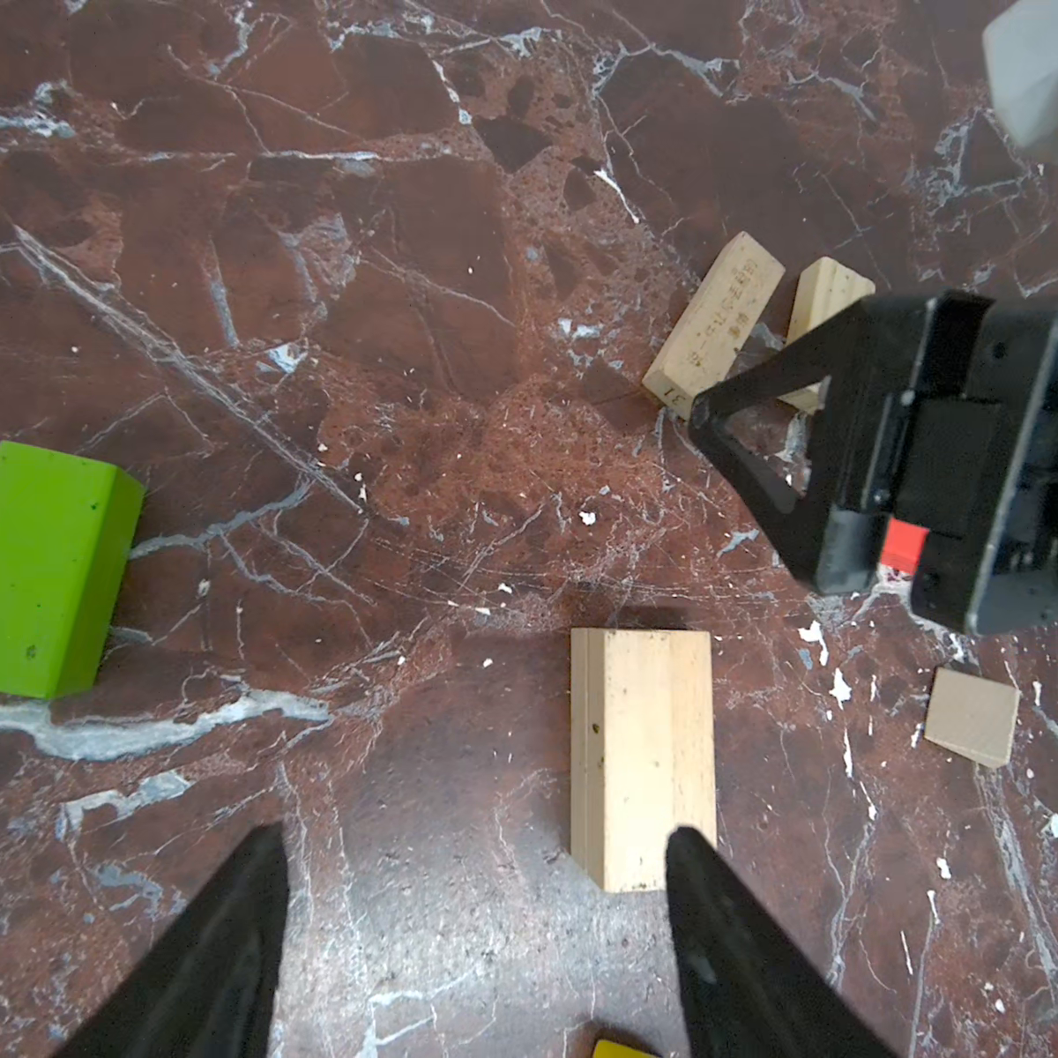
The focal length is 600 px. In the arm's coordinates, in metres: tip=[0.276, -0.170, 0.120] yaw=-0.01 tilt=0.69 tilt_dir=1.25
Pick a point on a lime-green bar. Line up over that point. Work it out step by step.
Lime-green bar: at (25, 626)
Spot straight below the gripper: (394, 752)
Offset right in the image ≈ -0.102 m
Offset up in the image ≈ 0.038 m
Image right, in the arm's axes = (cos(yaw), sin(yaw)) = (cos(-0.01), sin(-0.01)) = (1.000, -0.010)
Image up, in the arm's axes = (-sin(yaw), cos(yaw)) = (0.010, 1.000)
Move = offset right × image right + offset up × image up = -0.102 × (1.000, -0.010) + 0.038 × (0.010, 1.000) = (-0.102, 0.039) m
Target = tip + move = (0.276, -0.170) + (-0.102, 0.039) = (0.174, -0.131) m
Length of the move = √((-0.102)² + 0.039²) = 0.109 m
Lined up already (within 0.02 m)? 0.109 ≥ 0.02, so no
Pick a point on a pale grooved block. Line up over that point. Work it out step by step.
Pale grooved block: at (642, 718)
Spot straight below the gripper: (394, 752)
Offset right in the image ≈ 0.076 m
Offset up in the image ≈ 0.011 m
Image right, in the arm's axes = (cos(yaw), sin(yaw)) = (cos(-0.01), sin(-0.01)) = (1.000, -0.010)
Image up, in the arm's axes = (-sin(yaw), cos(yaw)) = (0.010, 1.000)
Move = offset right × image right + offset up × image up = 0.076 × (1.000, -0.010) + 0.011 × (0.010, 1.000) = (0.076, 0.010) m
Target = tip + move = (0.276, -0.170) + (0.076, 0.010) = (0.352, -0.160) m
Length of the move = √(0.076² + 0.010²) = 0.077 m
Lined up already (within 0.02 m)? 0.077 ≥ 0.02, so no
